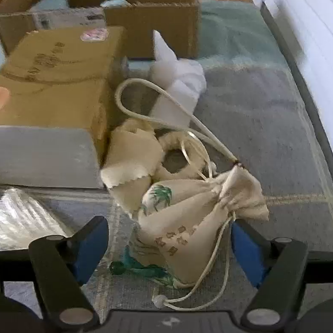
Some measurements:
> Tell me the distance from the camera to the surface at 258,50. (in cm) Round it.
about 32 cm
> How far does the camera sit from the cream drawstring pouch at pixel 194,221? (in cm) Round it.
about 16 cm
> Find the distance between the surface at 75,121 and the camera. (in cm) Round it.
about 18 cm
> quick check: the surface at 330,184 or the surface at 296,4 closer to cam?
the surface at 330,184
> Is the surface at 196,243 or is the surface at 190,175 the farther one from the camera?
the surface at 190,175
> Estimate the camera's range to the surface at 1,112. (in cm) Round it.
about 18 cm
